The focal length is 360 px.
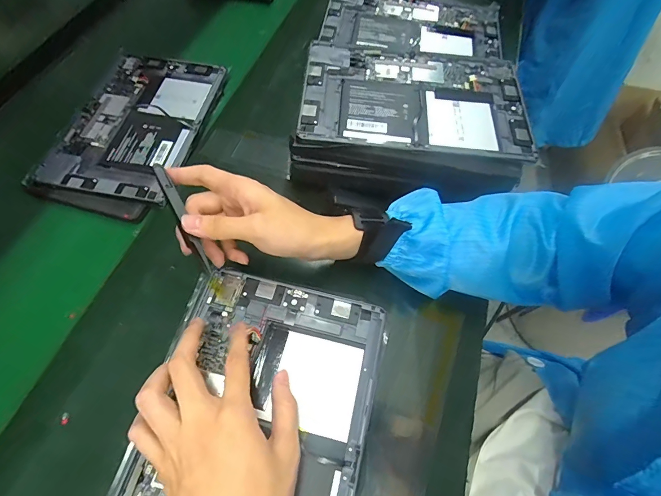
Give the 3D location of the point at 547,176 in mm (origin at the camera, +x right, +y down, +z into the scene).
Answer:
(959, -315, 1573)

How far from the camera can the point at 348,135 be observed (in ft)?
1.237

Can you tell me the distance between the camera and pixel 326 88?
1.349ft

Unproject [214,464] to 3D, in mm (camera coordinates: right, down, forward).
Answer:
(-71, 132, 216)

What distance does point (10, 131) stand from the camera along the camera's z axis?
608mm

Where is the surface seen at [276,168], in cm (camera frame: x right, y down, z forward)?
(-6.8, -9.9, 44.4)

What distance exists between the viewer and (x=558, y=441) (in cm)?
37.1

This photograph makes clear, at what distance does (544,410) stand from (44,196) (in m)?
0.633

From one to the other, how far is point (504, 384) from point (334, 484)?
24.9 centimetres

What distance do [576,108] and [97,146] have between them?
3.789ft

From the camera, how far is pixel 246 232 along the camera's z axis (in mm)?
284

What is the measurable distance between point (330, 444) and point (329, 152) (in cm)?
27.5

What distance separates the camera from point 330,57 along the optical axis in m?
0.438

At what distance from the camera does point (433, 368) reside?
357 mm

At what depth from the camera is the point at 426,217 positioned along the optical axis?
328 mm

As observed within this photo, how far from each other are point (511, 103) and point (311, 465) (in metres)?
0.434

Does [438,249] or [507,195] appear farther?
[507,195]

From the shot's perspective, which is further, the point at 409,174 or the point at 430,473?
the point at 409,174

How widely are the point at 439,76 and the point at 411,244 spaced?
243 mm

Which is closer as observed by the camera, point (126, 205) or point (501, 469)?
point (501, 469)

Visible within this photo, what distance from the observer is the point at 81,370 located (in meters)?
0.330

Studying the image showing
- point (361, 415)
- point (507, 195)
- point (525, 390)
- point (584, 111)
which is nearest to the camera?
point (361, 415)

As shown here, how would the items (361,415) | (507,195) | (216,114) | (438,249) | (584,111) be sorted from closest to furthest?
(361,415), (438,249), (507,195), (216,114), (584,111)
